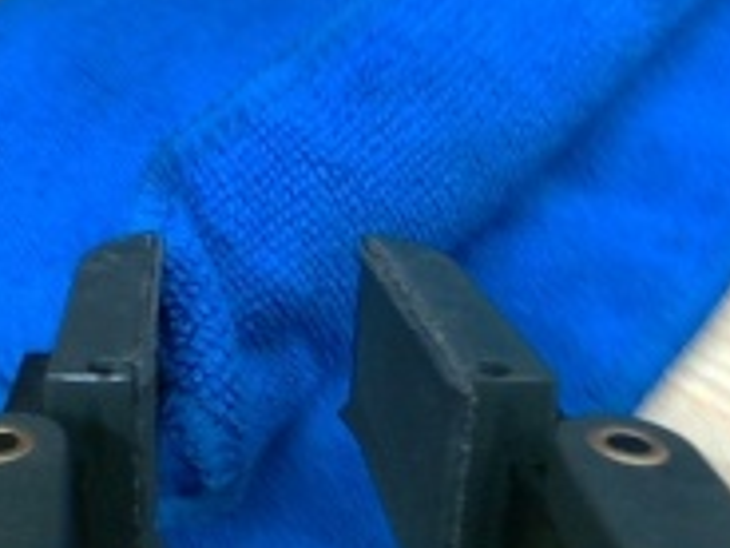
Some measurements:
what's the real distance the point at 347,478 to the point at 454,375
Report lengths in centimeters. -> Measured in 3D, the distance from the point at 347,478 to the point at 454,375 is 4.5 centimeters.
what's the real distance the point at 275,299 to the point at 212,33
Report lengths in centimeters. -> Measured in 3D, the distance from the point at 275,299 to the point at 212,33 is 8.4 centimeters.
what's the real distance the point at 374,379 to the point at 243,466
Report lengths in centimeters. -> Measured in 3D, the distance from the point at 374,379 to the point at 243,466 is 1.9 centimeters.
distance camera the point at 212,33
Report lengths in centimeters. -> The depth of the point at 212,33 is 17.2 centimeters.
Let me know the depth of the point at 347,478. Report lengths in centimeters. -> The distance from the camera to the point at 347,478 is 11.6 centimeters.
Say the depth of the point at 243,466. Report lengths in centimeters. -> From where the picture was taken, the point at 243,466 is about 10.0 centimeters away.
